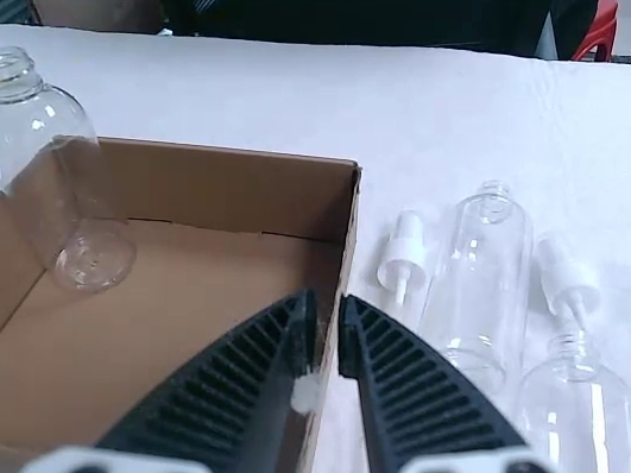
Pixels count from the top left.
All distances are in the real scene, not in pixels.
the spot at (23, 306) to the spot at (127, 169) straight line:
81 mm.
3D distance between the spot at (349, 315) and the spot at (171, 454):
53 mm.
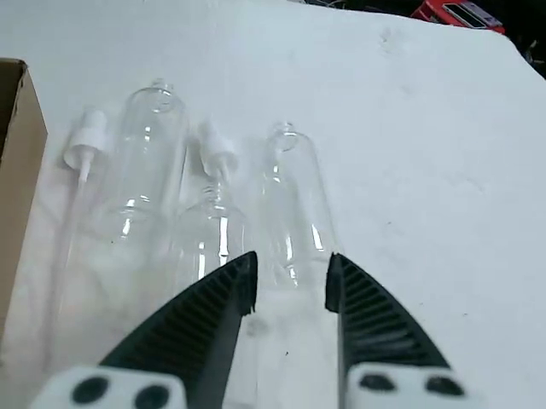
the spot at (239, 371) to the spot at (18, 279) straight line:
119 mm.
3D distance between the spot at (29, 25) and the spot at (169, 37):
109 mm.
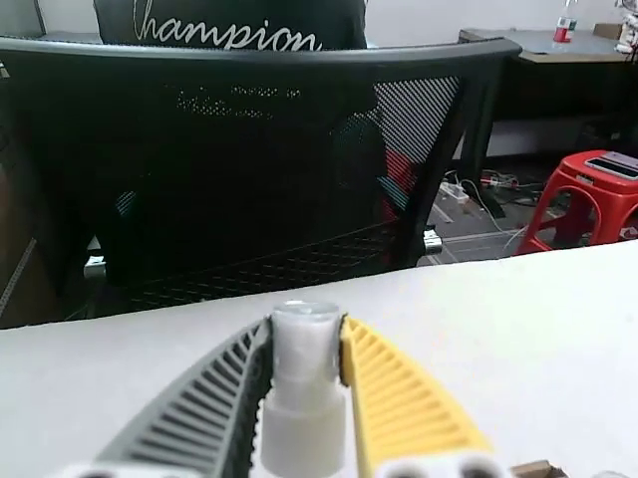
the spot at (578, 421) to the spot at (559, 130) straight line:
2356 mm.
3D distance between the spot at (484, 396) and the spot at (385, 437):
253 mm.
